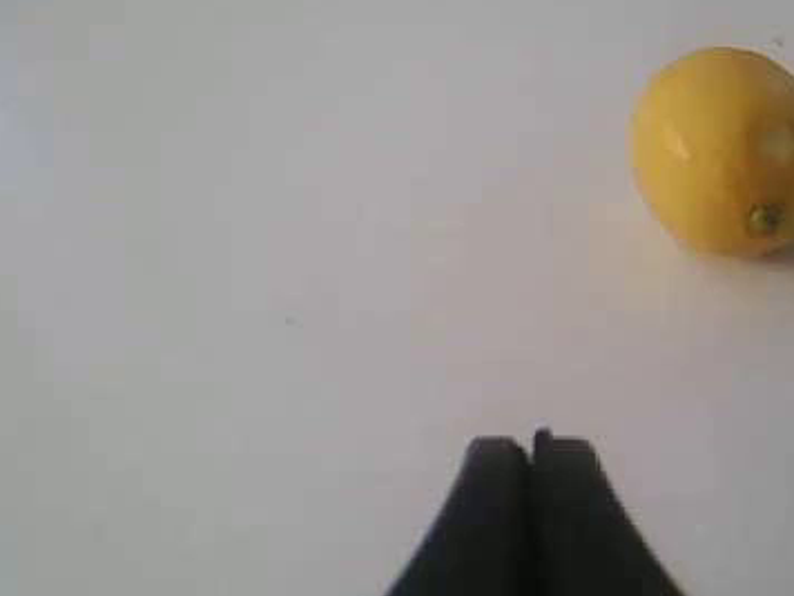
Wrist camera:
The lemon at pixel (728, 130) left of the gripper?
no
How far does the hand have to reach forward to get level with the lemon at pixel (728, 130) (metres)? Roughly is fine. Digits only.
0.17
